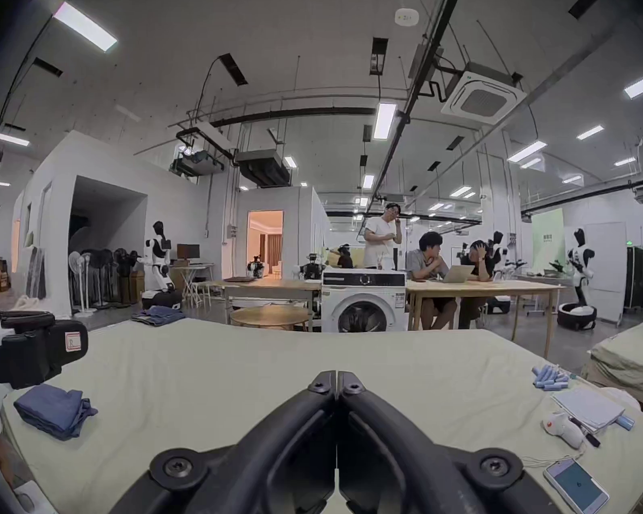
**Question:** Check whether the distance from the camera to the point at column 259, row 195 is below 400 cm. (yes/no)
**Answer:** No

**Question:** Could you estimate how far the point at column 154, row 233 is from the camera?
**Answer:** About 438.7 cm.

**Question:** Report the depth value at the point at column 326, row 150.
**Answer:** I'd say 846.3 cm.

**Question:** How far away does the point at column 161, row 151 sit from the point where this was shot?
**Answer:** Depth: 634.7 cm.

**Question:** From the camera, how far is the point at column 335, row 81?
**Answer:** That's 465.7 cm.

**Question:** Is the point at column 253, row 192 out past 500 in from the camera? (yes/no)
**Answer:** No

